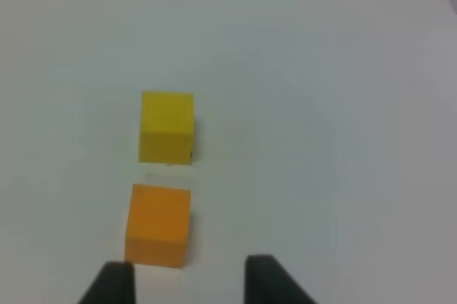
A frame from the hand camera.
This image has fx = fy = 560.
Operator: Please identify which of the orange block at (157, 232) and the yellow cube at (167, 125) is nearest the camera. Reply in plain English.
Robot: The orange block.
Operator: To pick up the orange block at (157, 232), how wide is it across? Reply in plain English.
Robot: Somewhere near 4.0 cm.
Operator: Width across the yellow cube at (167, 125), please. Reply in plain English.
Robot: Something like 4.0 cm.
